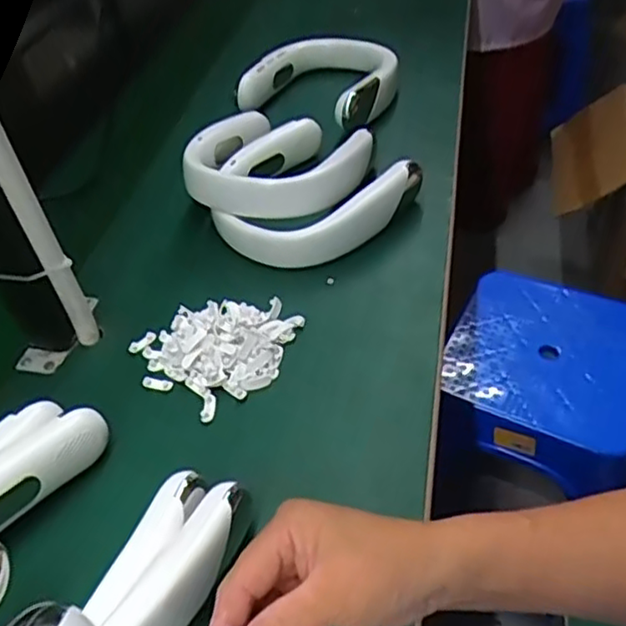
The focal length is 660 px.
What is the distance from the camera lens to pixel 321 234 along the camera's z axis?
669mm

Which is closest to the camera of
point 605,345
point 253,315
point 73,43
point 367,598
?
point 367,598

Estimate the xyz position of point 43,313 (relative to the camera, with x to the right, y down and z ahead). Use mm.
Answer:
(-248, 0, 612)

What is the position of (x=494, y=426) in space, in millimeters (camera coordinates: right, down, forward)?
(253, 158, 927)

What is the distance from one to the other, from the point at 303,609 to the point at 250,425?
26.1 cm

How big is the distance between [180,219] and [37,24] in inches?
49.51

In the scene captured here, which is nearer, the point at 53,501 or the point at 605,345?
the point at 53,501

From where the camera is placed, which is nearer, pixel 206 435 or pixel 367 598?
pixel 367 598

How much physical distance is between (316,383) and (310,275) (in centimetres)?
14.4

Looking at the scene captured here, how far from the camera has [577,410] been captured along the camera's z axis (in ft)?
3.325

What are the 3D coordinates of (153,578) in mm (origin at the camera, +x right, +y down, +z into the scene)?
(-104, 173, 433)

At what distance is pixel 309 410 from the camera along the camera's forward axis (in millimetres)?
569

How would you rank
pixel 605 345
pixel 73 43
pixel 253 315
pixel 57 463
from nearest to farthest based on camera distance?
pixel 57 463 < pixel 253 315 < pixel 605 345 < pixel 73 43

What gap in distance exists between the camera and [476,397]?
105.7 cm

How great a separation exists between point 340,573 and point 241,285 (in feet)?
1.365

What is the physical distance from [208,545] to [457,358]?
2.292ft

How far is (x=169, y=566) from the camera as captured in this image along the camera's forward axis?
1.429 feet

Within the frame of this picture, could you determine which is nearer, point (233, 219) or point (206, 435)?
point (206, 435)

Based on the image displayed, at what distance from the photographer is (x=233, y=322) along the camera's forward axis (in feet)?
2.040

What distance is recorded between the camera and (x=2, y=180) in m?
0.519

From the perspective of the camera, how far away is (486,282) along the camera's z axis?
1069 millimetres

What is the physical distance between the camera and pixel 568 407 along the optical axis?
101.8cm

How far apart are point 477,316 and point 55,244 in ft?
2.309
